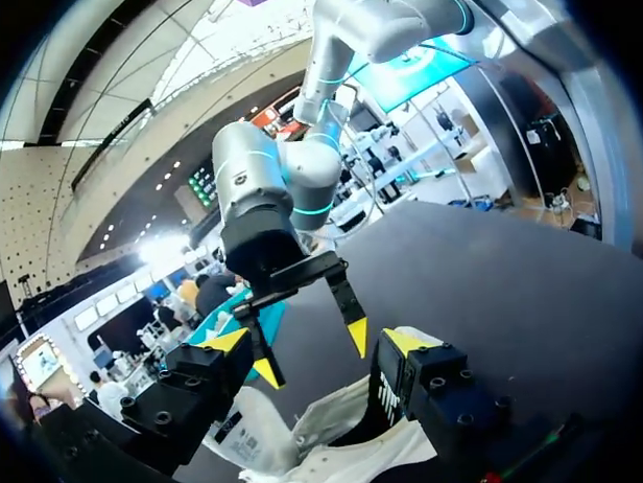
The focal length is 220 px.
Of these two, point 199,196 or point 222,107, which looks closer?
point 222,107

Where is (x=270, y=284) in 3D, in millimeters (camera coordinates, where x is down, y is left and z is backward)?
(45, 53, -225)

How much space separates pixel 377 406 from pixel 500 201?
2.153 meters

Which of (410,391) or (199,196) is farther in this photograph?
(199,196)

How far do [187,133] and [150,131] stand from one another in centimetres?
126.4

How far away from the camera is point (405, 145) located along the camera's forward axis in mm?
4428

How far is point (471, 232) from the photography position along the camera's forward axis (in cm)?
39.2

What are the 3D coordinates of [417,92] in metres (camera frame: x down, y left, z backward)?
(-0.920, -0.591, -1.042)

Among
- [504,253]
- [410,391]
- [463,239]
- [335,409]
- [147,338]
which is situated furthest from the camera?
[147,338]

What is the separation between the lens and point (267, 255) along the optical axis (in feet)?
0.639

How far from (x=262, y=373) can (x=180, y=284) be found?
6.402 meters

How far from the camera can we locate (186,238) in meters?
5.667

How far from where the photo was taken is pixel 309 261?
224 mm

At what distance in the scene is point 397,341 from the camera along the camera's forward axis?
8.7 cm

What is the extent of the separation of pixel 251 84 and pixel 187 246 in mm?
5052

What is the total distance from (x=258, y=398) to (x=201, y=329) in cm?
71.3

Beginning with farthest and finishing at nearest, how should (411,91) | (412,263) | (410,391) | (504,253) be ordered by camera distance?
(411,91) > (412,263) > (504,253) > (410,391)

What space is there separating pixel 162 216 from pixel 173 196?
723 millimetres

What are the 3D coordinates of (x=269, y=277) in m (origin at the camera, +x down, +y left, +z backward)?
(0.037, 0.054, -0.223)

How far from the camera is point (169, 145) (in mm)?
4759

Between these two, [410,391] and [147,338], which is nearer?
[410,391]

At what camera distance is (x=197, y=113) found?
475.0cm

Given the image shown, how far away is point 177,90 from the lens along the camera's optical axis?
432.0 centimetres
